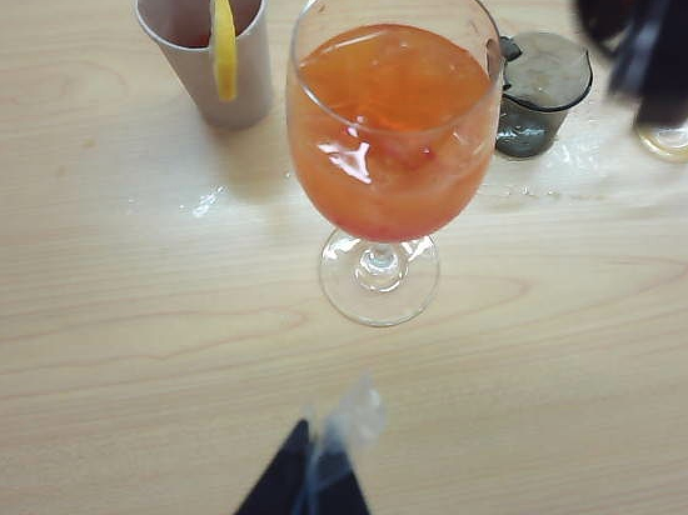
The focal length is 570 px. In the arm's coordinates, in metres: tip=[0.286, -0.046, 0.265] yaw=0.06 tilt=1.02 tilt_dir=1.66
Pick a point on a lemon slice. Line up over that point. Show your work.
Lemon slice: pixel (224, 36)
Where the gripper would land: (363, 507)
Gap right in the picture ≈ -0.069 m
Gap up in the picture ≈ 0.197 m
Picture right, in the arm's axes = (cos(yaw), sin(yaw)) = (cos(0.06), sin(0.06)) = (0.998, 0.060)
Picture up, in the arm's axes = (-sin(yaw), cos(yaw)) = (-0.060, 0.998)
Move = gap right × picture right + gap up × picture up = -0.069 × (0.998, 0.060) + 0.197 × (-0.060, 0.998) = (-0.081, 0.192) m
Target = tip + move = (0.286, -0.046) + (-0.081, 0.192) = (0.205, 0.146) m
Length of the move = √((-0.081)² + 0.192²) = 0.208 m
Lined up already (within 0.02 m)? 0.208 ≥ 0.02, so no
